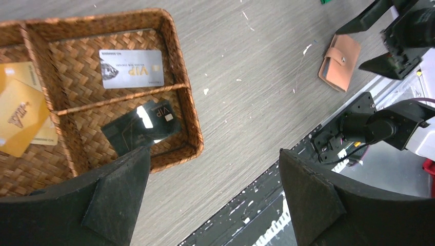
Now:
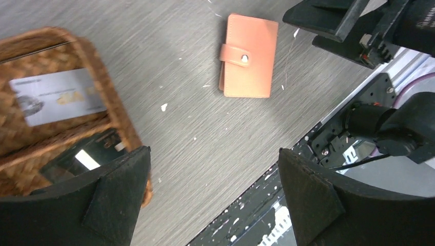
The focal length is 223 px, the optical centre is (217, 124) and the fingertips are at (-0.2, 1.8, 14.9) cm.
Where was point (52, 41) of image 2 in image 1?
[144, 23]
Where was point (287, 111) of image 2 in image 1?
[296, 111]
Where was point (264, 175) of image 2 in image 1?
[276, 163]
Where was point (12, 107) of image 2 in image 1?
[94, 71]
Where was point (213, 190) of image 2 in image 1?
[235, 170]
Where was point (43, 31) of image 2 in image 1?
[154, 10]
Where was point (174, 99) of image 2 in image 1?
[214, 86]
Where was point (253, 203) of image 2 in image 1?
[265, 188]
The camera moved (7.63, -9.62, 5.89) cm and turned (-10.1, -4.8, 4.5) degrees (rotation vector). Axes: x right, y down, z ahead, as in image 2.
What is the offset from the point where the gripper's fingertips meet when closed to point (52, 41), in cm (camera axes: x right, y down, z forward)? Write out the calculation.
In image 1: (144, 23)
Lens distortion: small
Without the rotation = (144, 23) rotated by (10.1, 4.8, -4.5) degrees = (148, -19)
Disparity in x = 148 − 52 = 96 px
Pixels from centre = 148 − 217 = -69 px
Depth = (focal length × move right − pixels from centre × move ahead) ÷ disparity = (223 × 7.63 − (-69) × 5.89) ÷ 96 = (1701.49 − (-406.41)) ÷ 96 = 2107.9 ÷ 96 = 22.0 cm
Right of the camera ≈ -16.6 cm
Down from the camera ≈ -8.3 cm
From the fingertips = (right, down, depth) − fingertips = (-16.6, -8.3, 22.0) − (-0.2, 1.8, 14.9) = (-16.4, -10.1, 7.1) cm
Between the fingers? no
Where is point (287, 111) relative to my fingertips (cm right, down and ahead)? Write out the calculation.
In image 1: (296, 111)
Lens distortion: small
Without the rotation = (296, 111) rotated by (10.1, 4.8, -4.5) degrees = (317, 62)
Disparity in y = 62 − 111 = -49 px
Pixels from centre = 62 − 124 = -62 px
Depth = (focal length × move down − pixels from centre × move ahead) ÷ disparity = (223 × (-9.62) − (-62) × 5.89) ÷ (-49) = (-2145.26 − (-365.18)) ÷ (-49) = -1780.08 ÷ (-49) = 36.3 cm
Right of the camera = (x − centre x) × depth ÷ focal length = (287 − 217) × 36.3 ÷ 223 = 11.4 cm
Down from the camera = (y − centre y) × depth ÷ focal length = (111 − 124) × 36.3 ÷ 223 = -2.1 cm
From the fingertips = (right, down, depth) − fingertips = (11.4, -2.1, 36.3) − (-0.2, 1.8, 14.9) = (11.6, -3.9, 21.4) cm
Between the fingers? no
